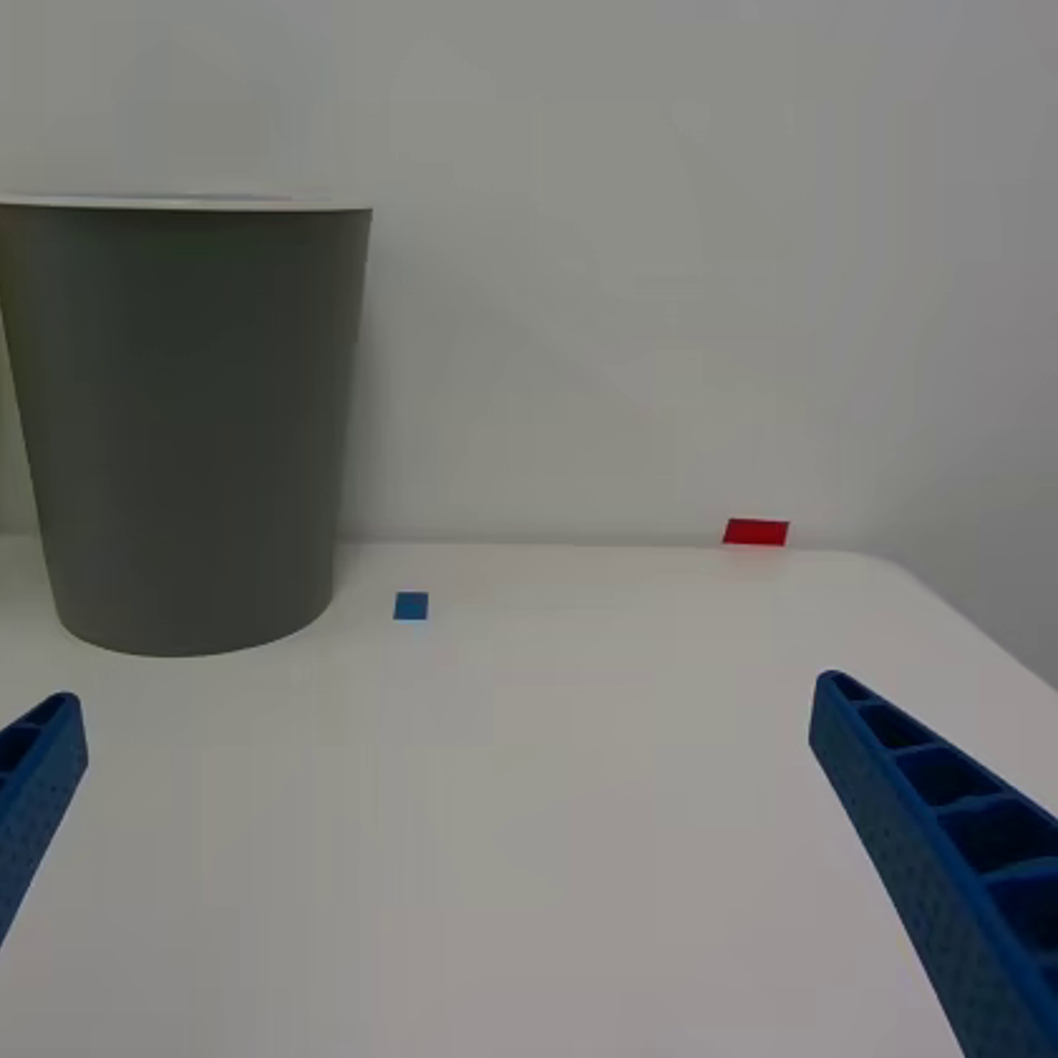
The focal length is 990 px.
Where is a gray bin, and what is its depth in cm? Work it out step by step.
Position in the image: (182, 414)
Endpoints: (25, 424), (345, 429)
Apparent size = √((345 − 25)² + (429 − 424)²) = 320 px
Physical size ≈ 16.3 cm
Distance from the camera = focal length × physical size / apparent size = 990 × 16.3 / 320 = 50.4 cm
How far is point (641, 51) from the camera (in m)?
0.60
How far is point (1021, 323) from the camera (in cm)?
66.4
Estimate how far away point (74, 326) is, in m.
0.45
